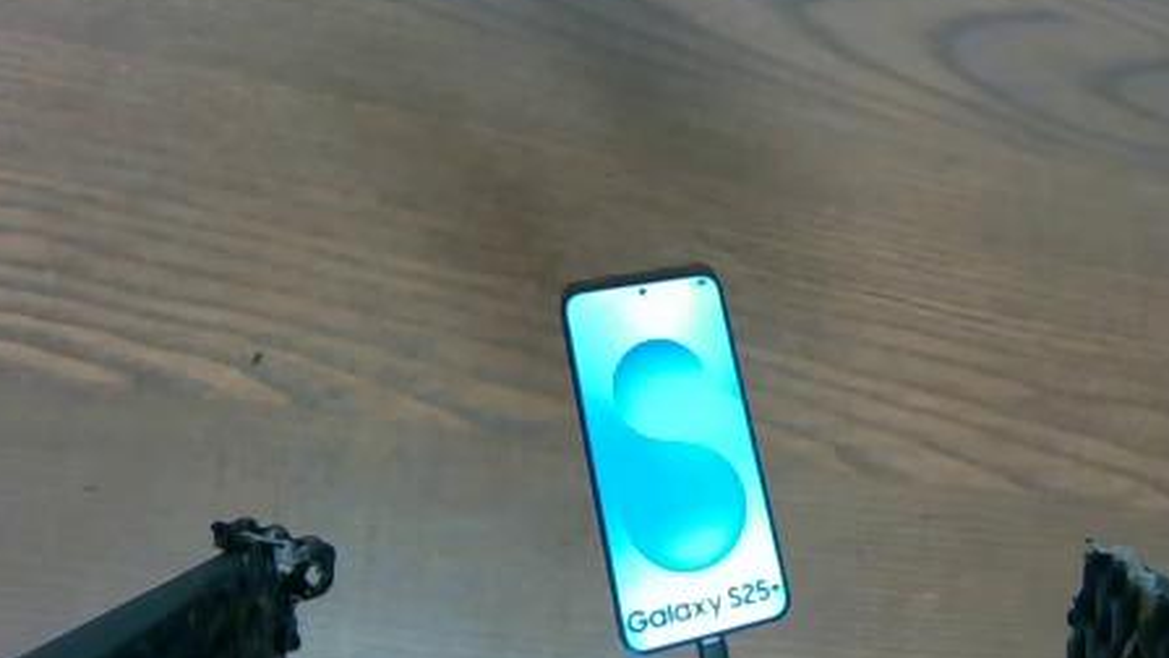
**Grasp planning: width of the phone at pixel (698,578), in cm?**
7.5

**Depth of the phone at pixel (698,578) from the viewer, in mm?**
364

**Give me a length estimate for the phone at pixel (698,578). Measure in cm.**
16.0

